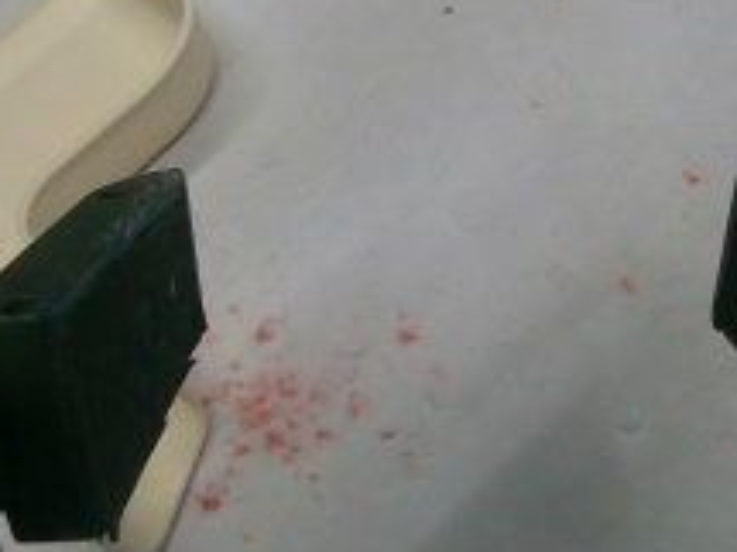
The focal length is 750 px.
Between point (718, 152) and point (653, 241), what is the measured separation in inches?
1.04

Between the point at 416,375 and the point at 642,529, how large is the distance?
0.051m

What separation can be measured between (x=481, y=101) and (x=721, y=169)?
0.059 meters

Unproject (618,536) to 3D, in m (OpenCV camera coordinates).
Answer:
(0.043, 0.044, 0.124)

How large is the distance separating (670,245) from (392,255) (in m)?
0.059

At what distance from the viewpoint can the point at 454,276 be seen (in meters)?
0.159

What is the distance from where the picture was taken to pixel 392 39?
201 mm

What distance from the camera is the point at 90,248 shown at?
0.087 metres

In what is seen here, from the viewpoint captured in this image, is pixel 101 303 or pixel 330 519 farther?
pixel 330 519

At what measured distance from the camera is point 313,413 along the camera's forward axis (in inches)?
6.02

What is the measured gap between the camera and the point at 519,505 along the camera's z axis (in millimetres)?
132

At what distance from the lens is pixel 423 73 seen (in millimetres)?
192

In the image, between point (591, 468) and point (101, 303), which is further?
point (591, 468)

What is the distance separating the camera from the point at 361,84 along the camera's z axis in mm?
196

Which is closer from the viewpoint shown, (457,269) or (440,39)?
(457,269)

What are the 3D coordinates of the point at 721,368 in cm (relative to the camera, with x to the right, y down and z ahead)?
(6.5, 1.7, 13.3)

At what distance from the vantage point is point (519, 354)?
0.146 m

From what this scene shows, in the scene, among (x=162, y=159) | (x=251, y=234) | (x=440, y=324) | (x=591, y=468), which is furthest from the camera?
(x=162, y=159)

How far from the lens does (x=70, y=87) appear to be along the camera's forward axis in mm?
230

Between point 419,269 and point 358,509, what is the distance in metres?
0.052

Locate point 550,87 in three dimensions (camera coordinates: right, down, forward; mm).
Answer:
(44, -46, 177)

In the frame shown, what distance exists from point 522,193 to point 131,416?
0.340ft

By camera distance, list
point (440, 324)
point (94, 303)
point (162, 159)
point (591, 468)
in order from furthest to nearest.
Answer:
1. point (162, 159)
2. point (440, 324)
3. point (591, 468)
4. point (94, 303)
